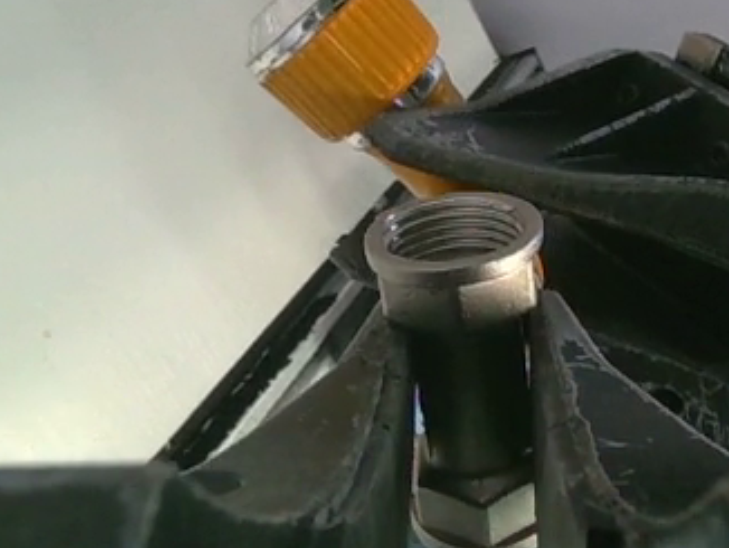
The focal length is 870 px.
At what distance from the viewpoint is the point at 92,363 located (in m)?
0.41

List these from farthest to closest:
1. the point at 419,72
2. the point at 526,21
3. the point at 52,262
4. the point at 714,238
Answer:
1. the point at 526,21
2. the point at 52,262
3. the point at 419,72
4. the point at 714,238

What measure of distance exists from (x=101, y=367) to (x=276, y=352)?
106 mm

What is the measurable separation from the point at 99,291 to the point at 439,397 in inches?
12.28

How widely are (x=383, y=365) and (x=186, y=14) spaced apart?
408 mm

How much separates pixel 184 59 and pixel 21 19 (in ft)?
0.29

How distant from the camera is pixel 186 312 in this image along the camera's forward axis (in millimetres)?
449

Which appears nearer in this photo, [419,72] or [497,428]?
[497,428]

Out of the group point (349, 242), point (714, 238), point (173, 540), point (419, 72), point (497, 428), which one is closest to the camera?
point (173, 540)

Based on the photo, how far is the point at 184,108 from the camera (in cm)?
46.7

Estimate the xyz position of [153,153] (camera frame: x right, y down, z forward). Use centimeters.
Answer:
(-10.4, -6.1, 44.8)

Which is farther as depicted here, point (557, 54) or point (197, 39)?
point (557, 54)

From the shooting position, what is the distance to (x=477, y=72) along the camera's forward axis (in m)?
0.71

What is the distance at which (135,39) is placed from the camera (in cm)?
45.0

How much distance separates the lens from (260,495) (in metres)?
0.07

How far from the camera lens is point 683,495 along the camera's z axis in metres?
0.07

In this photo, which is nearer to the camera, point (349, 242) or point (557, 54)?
point (349, 242)

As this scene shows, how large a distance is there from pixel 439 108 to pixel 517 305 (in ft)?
0.27

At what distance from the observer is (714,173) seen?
0.643 feet

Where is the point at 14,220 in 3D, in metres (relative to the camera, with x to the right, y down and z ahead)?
(-0.146, -0.024, 0.388)

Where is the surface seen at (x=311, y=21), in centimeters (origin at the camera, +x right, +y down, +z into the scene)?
(-1.1, -5.5, 18.8)

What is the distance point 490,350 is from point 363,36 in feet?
0.29

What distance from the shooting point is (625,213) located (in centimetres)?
17.7
